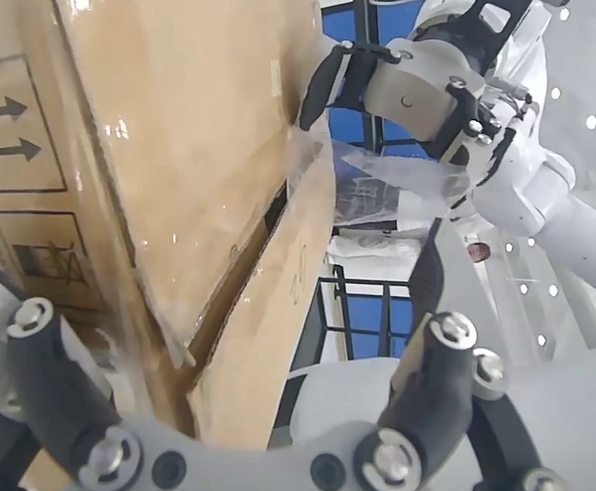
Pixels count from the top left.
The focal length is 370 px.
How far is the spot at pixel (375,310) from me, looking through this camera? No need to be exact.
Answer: About 380cm.
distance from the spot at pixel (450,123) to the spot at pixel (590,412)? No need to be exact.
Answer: About 40cm.
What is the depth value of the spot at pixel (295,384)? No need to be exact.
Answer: About 72cm.
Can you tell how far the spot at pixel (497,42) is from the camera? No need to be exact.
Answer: About 27cm.
